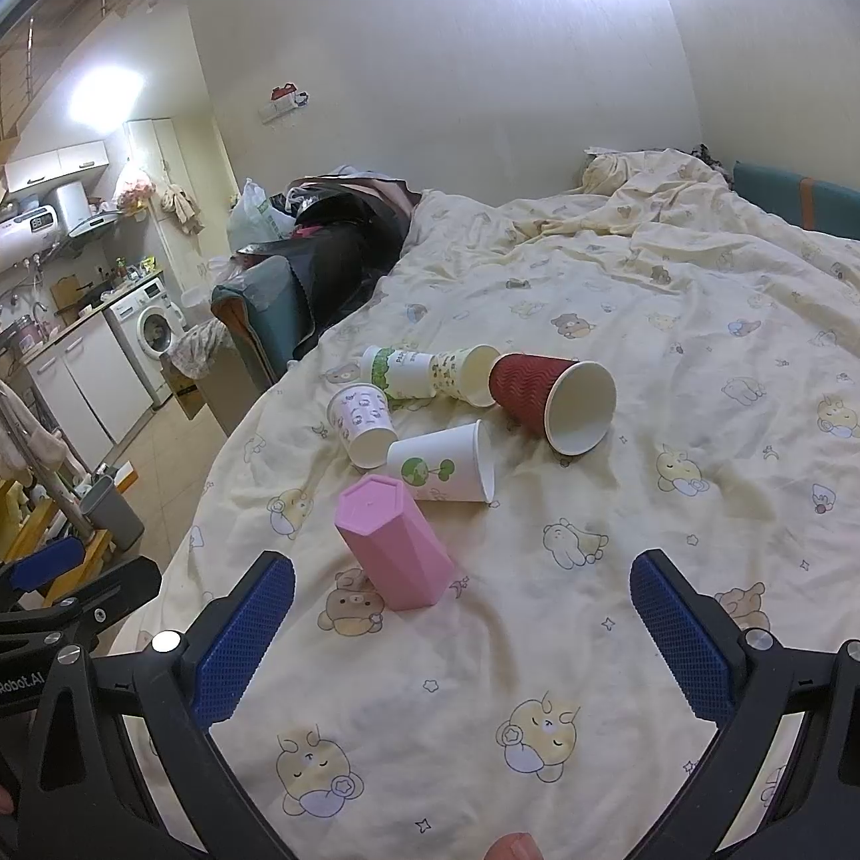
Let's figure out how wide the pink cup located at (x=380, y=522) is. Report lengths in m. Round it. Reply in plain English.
About 0.05 metres across.
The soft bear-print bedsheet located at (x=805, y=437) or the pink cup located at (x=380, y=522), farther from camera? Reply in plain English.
I'd go with the soft bear-print bedsheet.
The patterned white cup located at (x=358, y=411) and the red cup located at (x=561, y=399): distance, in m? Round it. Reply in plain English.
I'd say 0.20 metres.
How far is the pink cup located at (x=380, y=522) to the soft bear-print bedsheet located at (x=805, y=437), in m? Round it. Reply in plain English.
That's roughly 0.38 metres.
